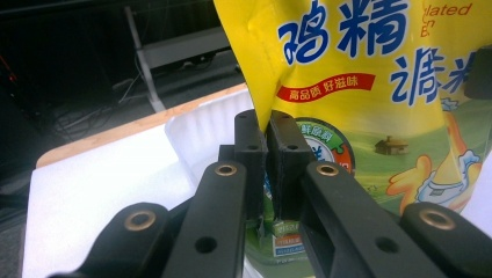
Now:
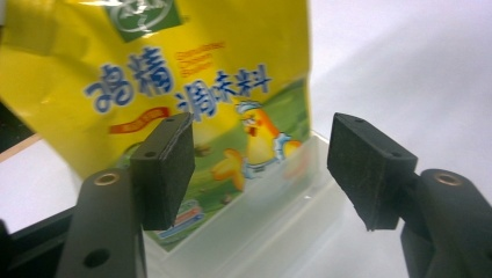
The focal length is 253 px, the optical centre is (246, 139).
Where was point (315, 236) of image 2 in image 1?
out of view
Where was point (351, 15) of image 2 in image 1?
hidden
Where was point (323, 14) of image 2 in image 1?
hidden
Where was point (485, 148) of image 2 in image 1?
out of view
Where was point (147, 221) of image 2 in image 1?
on the gripper
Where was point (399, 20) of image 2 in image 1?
hidden
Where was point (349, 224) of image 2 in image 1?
out of view
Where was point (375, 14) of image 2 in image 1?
hidden
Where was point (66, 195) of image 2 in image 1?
hidden
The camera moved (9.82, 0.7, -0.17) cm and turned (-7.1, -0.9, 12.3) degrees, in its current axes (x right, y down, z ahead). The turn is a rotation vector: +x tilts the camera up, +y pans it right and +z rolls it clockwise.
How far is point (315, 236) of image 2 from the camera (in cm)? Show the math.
In image 1: out of view, so can't triangulate
Estimated depth ≈ 18.8 cm
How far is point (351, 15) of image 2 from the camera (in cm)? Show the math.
In image 1: hidden, so can't triangulate
Estimated depth ≈ 40.8 cm
